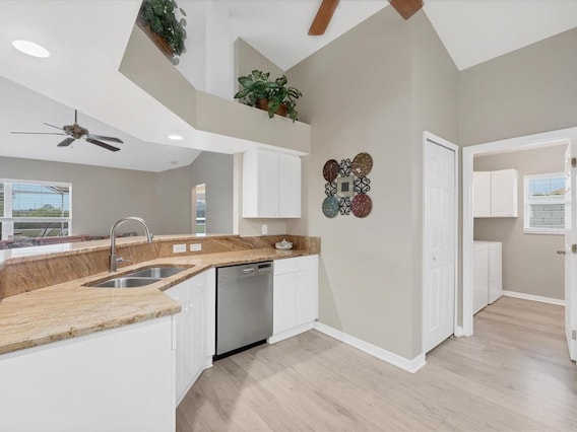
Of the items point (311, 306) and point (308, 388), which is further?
point (311, 306)

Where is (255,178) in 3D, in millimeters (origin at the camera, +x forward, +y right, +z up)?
(3116, -380, 430)

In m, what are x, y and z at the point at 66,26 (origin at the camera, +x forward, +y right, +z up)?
(1.13, -0.92, 0.79)

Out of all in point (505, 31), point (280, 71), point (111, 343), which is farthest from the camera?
point (280, 71)

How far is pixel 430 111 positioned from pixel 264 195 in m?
1.92

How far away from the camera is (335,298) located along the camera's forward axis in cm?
303

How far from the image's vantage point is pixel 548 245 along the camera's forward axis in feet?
13.8

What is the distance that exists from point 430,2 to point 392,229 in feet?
6.98

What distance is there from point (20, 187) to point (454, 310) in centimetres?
855

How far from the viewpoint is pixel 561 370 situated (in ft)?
7.57

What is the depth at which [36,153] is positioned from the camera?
585 cm

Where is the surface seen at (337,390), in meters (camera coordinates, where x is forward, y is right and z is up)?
(2.08, 0.39, -1.37)

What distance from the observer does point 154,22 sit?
179 centimetres

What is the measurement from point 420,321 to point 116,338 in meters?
2.40

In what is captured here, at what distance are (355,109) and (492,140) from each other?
1.52 metres

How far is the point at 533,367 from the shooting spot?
7.75ft

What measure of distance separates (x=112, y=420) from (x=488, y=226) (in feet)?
18.7

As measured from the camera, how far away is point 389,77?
8.29 feet

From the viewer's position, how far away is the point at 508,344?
2.80m

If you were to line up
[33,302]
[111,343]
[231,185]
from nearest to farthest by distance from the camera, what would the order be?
1. [111,343]
2. [33,302]
3. [231,185]

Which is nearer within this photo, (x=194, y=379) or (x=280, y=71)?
(x=194, y=379)

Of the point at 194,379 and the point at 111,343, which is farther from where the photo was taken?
the point at 194,379

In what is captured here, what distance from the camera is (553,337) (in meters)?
2.94
